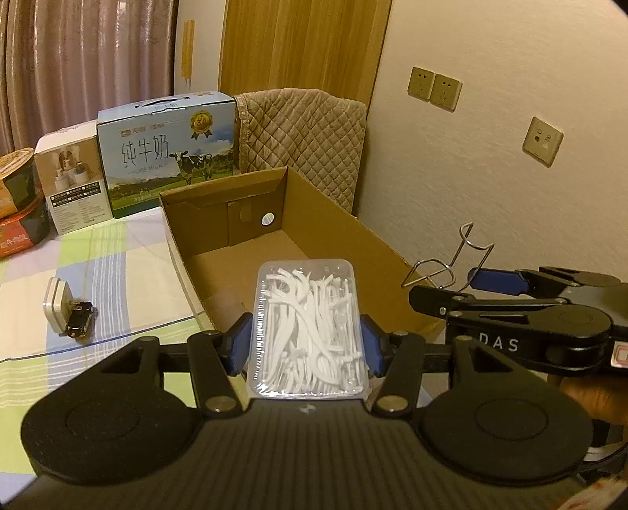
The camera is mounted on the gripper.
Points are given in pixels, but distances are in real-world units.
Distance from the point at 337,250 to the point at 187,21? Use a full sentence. The distance of the point at 187,21 from the point at 337,250 is about 37.4 inches.
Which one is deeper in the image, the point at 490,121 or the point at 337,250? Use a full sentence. Between the point at 337,250 and the point at 490,121, the more distant from the lens is the point at 490,121.
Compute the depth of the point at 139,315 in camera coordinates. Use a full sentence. The point at 139,315 appears at a camera distance of 14.1 inches.
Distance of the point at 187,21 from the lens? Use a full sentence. The point at 187,21 appears at a camera distance of 28.3 inches.
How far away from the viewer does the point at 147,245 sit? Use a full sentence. The z-distance from the camera to the point at 147,245 is 18.2 inches.
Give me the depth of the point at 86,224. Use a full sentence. The estimated depth of the point at 86,224 from the camera is 18.3 inches.
